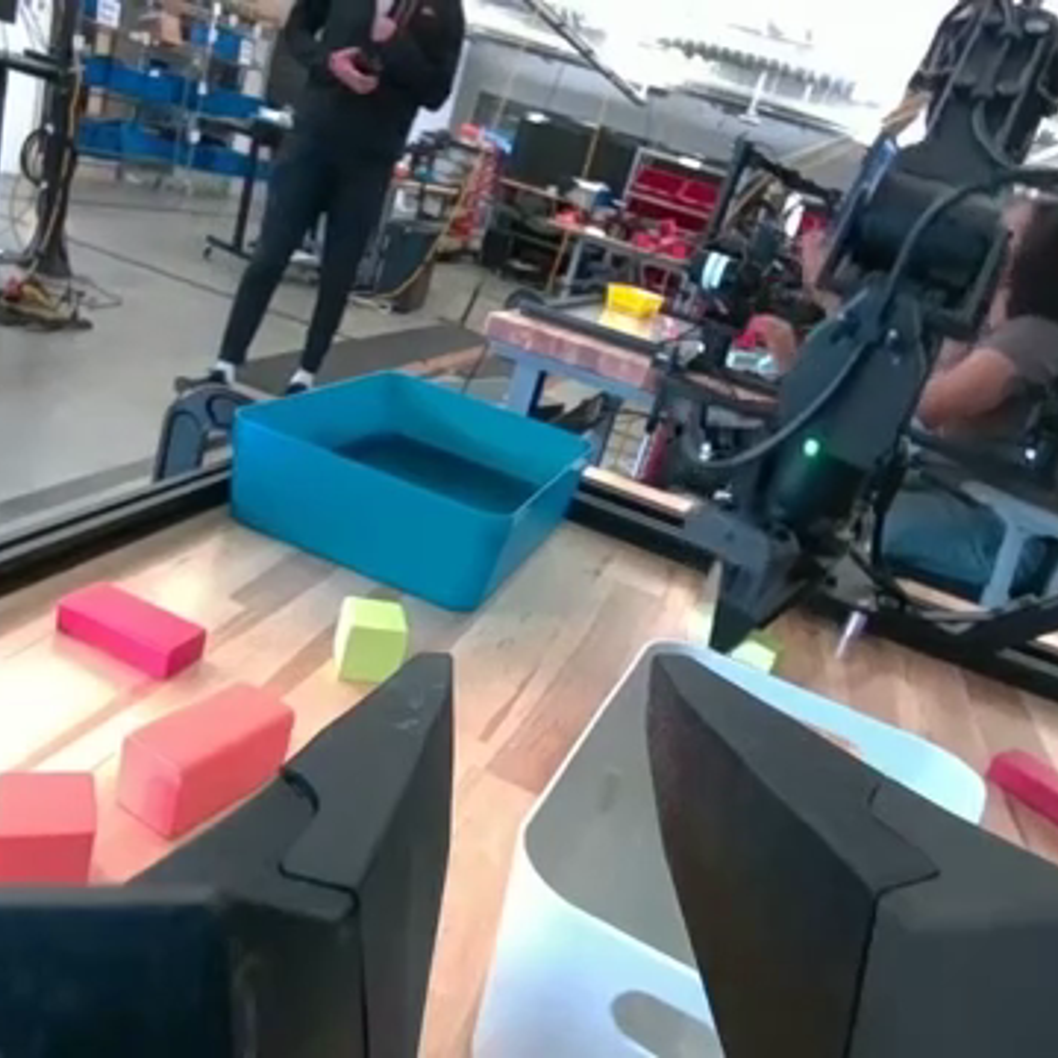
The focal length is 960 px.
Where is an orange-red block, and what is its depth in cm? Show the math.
Position in the image: (201, 753)
Endpoints: (124, 804), (285, 707)
Apparent size = √((285 - 124)² + (804 - 707)²) = 188 px
True size ≈ 6.8 cm
Depth = focal length · true size / apparent size = 960 · 6.8 / 188 = 34.7 cm
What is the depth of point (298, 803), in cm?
6.9
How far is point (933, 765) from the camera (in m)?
0.375
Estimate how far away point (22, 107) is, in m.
3.899
